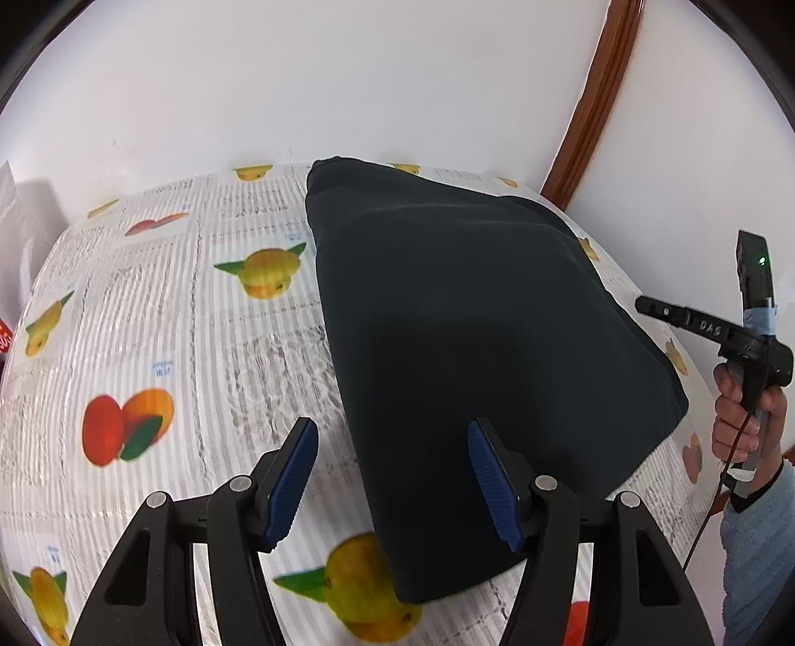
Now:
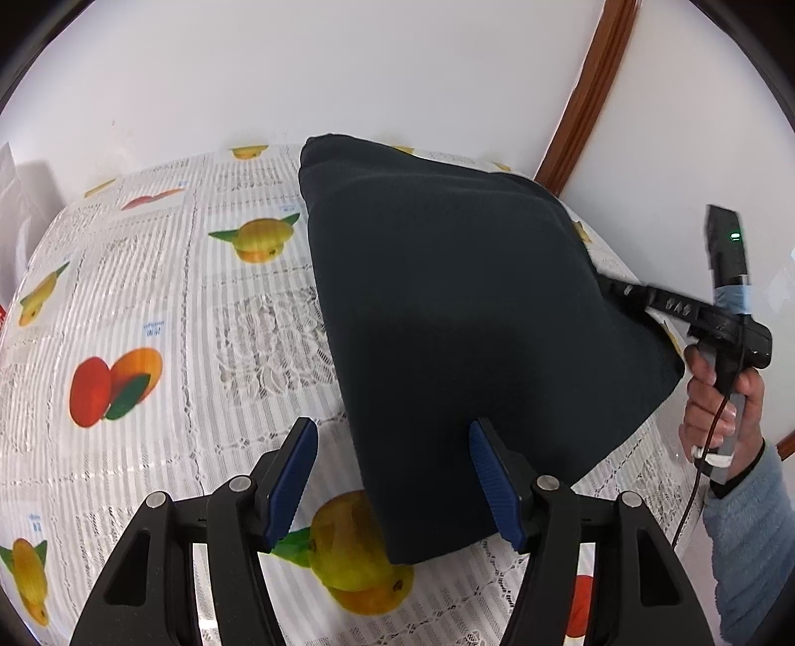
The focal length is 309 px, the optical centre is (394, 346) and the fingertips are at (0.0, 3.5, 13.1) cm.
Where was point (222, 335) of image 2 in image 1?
[233, 377]
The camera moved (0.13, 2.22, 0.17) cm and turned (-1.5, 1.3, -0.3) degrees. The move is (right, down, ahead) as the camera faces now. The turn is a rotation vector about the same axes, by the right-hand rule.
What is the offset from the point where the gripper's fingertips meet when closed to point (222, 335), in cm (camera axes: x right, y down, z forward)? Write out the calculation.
Match in image 1: (233, 377)
Lens distortion: too large to triangulate
Depth by eye ≈ 17.6 cm
Right of the camera ≈ -11.0 cm
Down from the camera ≈ -0.7 cm
Offset = (right, down, depth) - fingertips = (-11.0, -0.7, 17.6) - (0.0, 3.5, 13.1) = (-11.0, -4.2, 4.5) cm
If I closed now, would that point be between the fingertips? no
